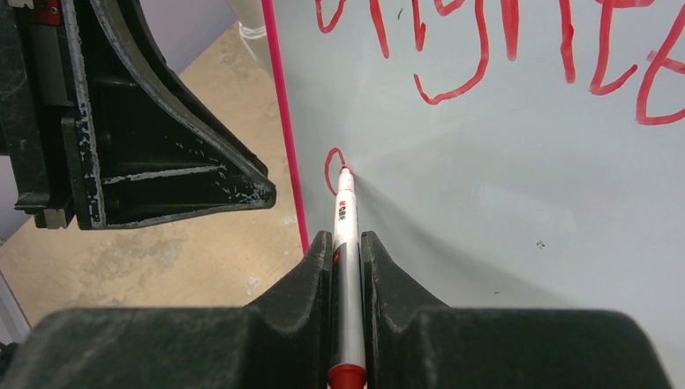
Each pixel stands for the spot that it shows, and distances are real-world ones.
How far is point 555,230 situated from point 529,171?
1.13 inches

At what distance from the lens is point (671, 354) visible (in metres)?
0.155

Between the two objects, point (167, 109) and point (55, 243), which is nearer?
point (167, 109)

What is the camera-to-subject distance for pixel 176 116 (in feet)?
0.540

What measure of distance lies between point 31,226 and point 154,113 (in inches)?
18.21

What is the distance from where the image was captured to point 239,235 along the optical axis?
385 millimetres

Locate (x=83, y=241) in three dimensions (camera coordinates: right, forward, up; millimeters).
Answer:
(-301, 449, -55)

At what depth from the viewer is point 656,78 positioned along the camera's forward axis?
113mm

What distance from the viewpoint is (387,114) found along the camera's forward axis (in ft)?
0.575

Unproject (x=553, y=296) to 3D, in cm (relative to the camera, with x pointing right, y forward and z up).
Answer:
(9.9, 17.4, -4.7)

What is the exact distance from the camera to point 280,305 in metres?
0.084

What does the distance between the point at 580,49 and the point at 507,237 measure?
0.084 metres

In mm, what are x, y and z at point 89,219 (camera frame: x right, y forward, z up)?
(-106, 162, -11)

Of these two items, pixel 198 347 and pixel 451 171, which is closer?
pixel 198 347

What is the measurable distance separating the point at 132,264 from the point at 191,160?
290 millimetres

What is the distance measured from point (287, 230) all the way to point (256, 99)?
0.197 metres

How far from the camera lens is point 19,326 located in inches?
16.08

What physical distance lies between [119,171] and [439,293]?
17.4cm

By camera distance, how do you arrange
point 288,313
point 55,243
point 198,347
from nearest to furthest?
point 198,347 → point 288,313 → point 55,243

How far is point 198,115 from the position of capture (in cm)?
19.5

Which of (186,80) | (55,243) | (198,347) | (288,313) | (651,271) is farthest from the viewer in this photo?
(186,80)

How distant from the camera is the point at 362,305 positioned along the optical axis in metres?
0.108

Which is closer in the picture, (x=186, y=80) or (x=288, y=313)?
(x=288, y=313)
